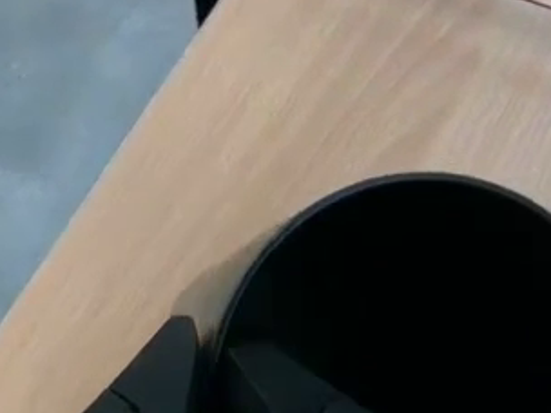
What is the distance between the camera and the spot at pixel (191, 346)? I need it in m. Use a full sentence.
The camera is separated from the spot at pixel (191, 346) by 0.087 meters.
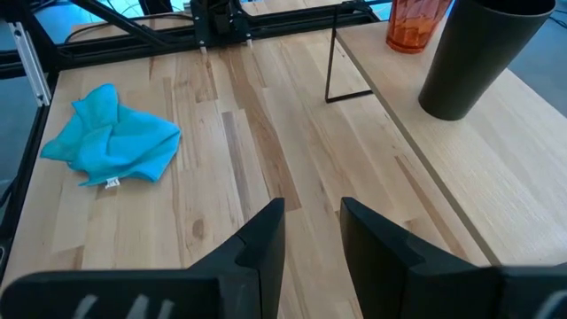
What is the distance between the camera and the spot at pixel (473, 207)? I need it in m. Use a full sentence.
The camera is separated from the spot at pixel (473, 207) by 0.274 meters.
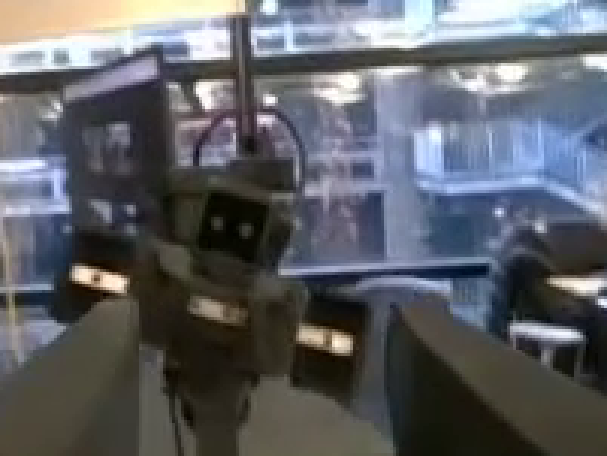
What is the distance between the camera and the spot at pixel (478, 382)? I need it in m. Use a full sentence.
The camera is separated from the spot at pixel (478, 382) by 0.086 meters.
